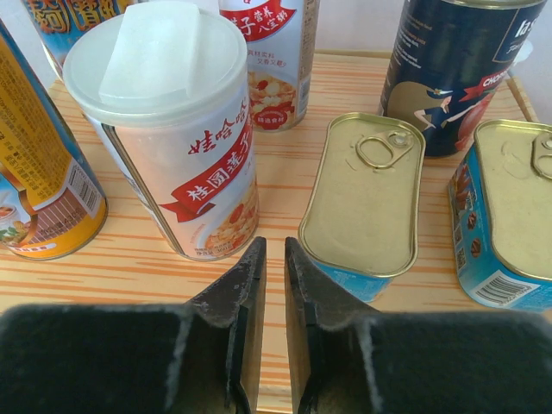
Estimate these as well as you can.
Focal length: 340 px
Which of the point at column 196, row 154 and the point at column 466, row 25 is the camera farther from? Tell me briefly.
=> The point at column 466, row 25 is the farther one.
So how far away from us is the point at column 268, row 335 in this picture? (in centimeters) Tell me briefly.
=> Somewhere near 17.9cm.
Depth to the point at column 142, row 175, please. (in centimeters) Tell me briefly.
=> I'd say 13.4cm.
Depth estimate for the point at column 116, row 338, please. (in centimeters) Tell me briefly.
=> Somewhere near 3.2cm.
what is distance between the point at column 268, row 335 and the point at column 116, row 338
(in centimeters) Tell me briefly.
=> 15.7cm or so.
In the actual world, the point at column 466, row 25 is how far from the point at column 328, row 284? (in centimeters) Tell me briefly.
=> Approximately 16.8cm.
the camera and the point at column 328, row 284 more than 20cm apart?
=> no
